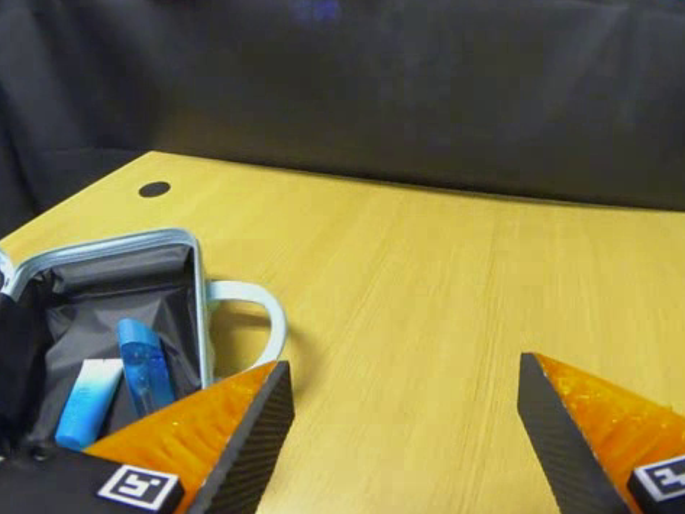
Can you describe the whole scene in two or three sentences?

A light wooden table fills most of the view, with a dark sheet or curtain behind it. On the left is a black-lined container with a pale rim and handle, holding a blue item and a blue-and-white item. Two orange and black gripper fingers with black-and-white square markers reach in from the bottom corners.

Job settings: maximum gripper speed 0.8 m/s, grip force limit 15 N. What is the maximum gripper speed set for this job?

0.8 m/s

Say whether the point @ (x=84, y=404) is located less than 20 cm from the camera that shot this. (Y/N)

N

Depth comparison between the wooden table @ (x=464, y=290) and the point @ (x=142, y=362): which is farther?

The wooden table

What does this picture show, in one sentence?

A gripper with orange and black fingers is above a light wooden table, with a dark-lined container holding two blue items on the left.

